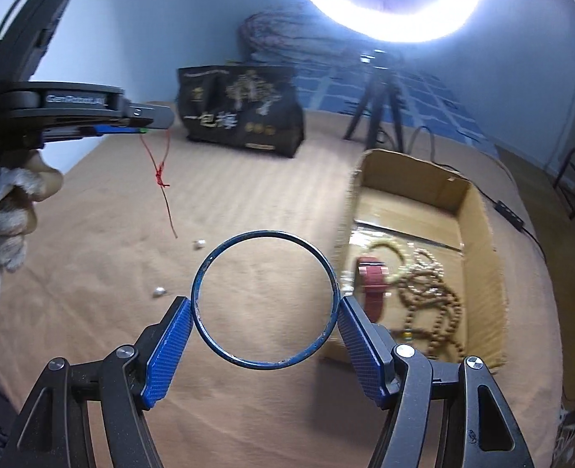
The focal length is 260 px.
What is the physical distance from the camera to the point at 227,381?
0.194 meters

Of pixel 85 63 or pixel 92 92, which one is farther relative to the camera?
pixel 85 63

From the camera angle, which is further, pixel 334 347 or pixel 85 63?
pixel 85 63

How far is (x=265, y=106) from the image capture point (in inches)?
14.57

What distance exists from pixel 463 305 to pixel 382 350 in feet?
0.763

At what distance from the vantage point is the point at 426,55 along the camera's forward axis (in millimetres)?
1079

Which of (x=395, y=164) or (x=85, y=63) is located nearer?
(x=395, y=164)

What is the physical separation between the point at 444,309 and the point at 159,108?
31.6 cm

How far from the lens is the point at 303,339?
221 mm

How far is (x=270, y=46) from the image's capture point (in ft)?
3.006

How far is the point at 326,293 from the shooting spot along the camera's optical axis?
253mm

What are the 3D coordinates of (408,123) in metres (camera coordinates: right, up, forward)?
(0.315, 0.279, 0.564)

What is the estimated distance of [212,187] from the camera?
14.20 inches

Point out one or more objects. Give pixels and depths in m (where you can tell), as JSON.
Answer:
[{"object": "red watch", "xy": [373, 279], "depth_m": 0.190}, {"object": "pale bracelet", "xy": [389, 244]}, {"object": "red cord", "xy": [158, 174]}, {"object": "thin blue bangle", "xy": [204, 268]}, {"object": "cardboard box", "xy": [479, 222], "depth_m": 0.254}]

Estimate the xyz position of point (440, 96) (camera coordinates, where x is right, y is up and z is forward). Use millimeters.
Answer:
(655, 567, 824)

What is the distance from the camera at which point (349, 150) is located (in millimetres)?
440

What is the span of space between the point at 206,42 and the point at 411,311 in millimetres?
1034

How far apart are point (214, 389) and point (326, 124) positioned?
504 millimetres
